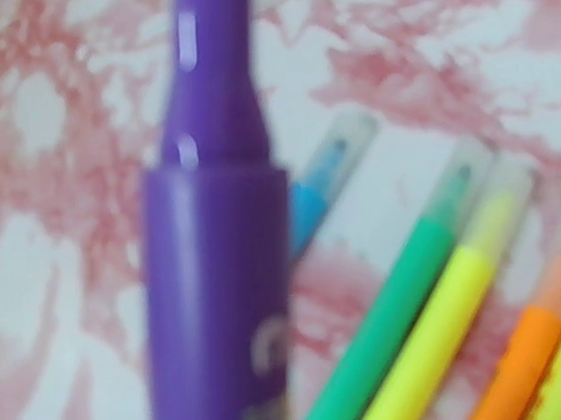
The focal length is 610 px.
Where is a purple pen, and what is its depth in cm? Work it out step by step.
Location: (217, 319)
Edge pixels: (145, 288), (288, 288)
Apparent size = 288 - 145 = 143 px
Physical size ≈ 1.3 cm
Depth = focal length * physical size / apparent size = 610 * 1.3 / 143 = 5.5 cm
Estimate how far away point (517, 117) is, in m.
0.206
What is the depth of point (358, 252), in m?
0.218
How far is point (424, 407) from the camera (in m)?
0.180
